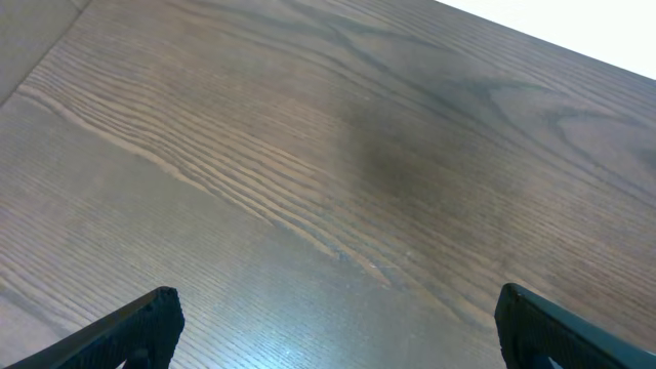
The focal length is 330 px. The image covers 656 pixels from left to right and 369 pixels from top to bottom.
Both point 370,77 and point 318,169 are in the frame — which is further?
point 370,77

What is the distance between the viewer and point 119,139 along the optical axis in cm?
39.5

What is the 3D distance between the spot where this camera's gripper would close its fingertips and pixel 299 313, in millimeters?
259

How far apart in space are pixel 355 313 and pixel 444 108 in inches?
10.01

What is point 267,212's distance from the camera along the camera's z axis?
1.195ft

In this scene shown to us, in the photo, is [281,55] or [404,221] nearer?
[404,221]

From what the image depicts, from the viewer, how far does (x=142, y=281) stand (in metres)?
0.346

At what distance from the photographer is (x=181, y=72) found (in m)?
0.420

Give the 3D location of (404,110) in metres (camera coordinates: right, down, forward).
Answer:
(0.088, -0.089, 0.397)

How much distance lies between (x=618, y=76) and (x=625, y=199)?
0.515 ft

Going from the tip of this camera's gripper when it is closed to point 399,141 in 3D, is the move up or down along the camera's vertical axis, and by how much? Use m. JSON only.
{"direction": "up", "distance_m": 0.084}

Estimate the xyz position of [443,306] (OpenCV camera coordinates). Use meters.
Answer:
(0.113, 0.122, 0.332)

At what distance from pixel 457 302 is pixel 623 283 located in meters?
0.170

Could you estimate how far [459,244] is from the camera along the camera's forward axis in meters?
0.349

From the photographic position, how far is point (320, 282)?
342 millimetres

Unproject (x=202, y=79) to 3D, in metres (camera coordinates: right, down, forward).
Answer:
(-0.161, -0.133, 0.416)

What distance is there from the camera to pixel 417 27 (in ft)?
1.413

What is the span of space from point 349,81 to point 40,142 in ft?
1.248

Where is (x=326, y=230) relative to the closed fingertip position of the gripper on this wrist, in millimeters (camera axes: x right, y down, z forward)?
(-3, 14, 262)

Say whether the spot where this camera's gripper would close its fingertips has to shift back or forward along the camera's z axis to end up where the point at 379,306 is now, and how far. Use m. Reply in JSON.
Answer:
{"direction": "forward", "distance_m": 0.238}

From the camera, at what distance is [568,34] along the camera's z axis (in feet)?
1.280

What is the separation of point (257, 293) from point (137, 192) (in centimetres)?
18.1

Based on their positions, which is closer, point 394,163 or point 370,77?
point 394,163

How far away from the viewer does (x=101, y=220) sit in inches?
14.43

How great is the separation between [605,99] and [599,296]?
0.757 ft
